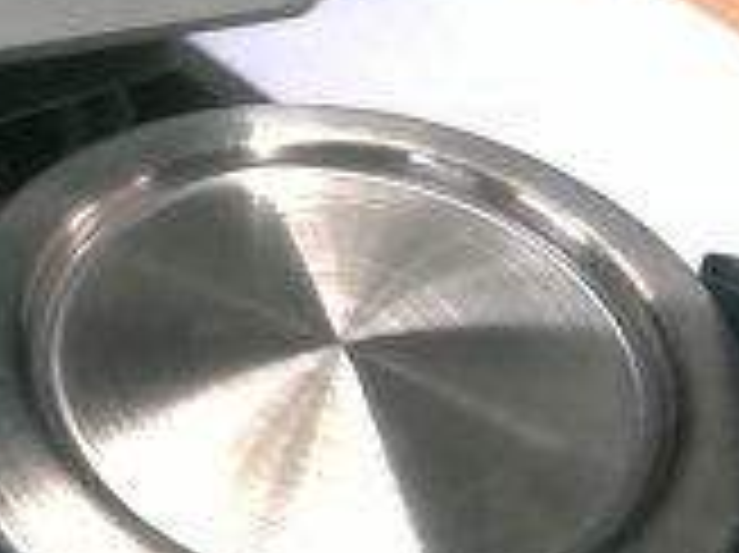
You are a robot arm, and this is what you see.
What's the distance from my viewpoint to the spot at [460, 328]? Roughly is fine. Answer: about 9 cm
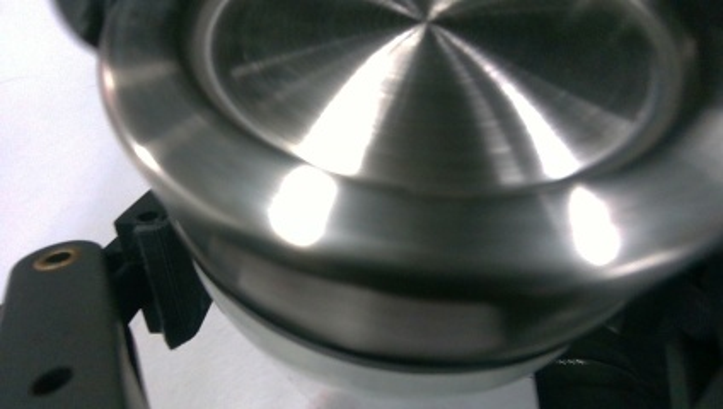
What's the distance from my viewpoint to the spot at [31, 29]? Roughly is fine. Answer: about 30 cm
